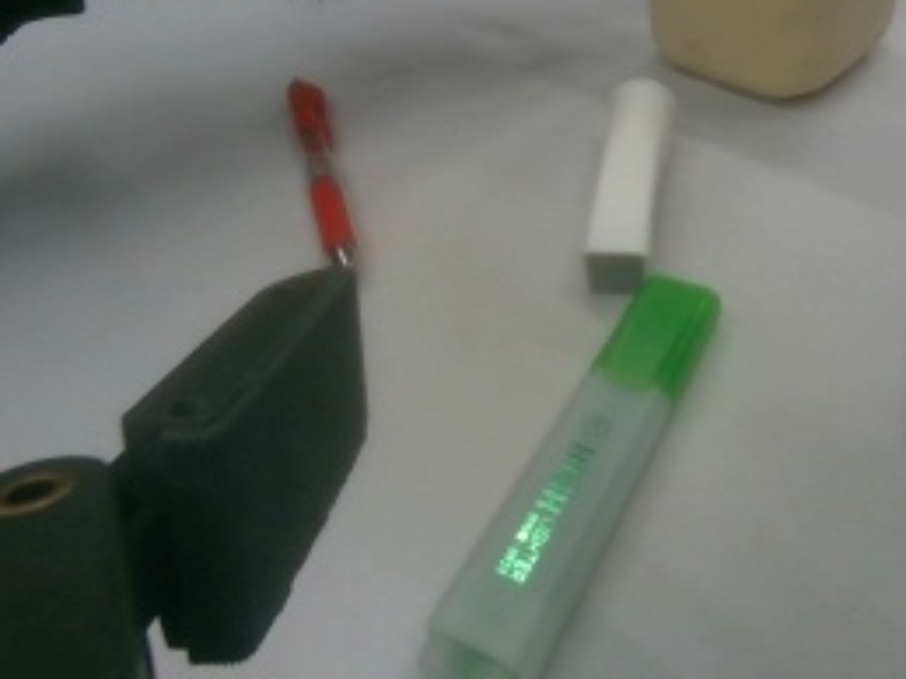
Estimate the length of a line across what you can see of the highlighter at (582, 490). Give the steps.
Physical size: about 2.3 cm
Edges: (531, 463), (620, 510)
Apparent size = sqrt((620 - 531)^2 + (510 - 463)^2) = 101 px
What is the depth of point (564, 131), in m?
0.307
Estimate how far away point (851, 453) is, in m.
0.189
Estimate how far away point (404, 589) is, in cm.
17.5
